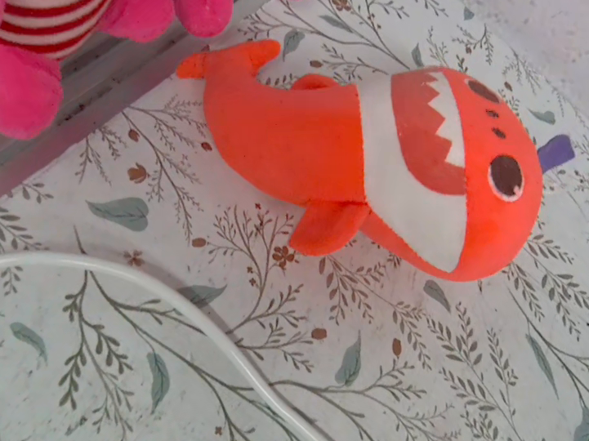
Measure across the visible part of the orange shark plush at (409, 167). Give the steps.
True span ~ 18.0 cm
Opposite edges: (210, 132), (541, 191)
Span in pixels = sqrt((541 - 210)**2 + (191 - 132)**2) = 336 px
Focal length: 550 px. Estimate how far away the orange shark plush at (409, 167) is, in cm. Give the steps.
Depth = focal length * true span / span in pixels = 550 * 18.0 / 336 = 29.5 cm
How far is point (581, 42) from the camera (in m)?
0.45
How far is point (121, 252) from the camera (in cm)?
29.0
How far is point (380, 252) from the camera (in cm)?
33.9
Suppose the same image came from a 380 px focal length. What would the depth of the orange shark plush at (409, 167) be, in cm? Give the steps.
Depth = focal length * true span / span in pixels = 380 * 18.0 / 336 = 20.4 cm
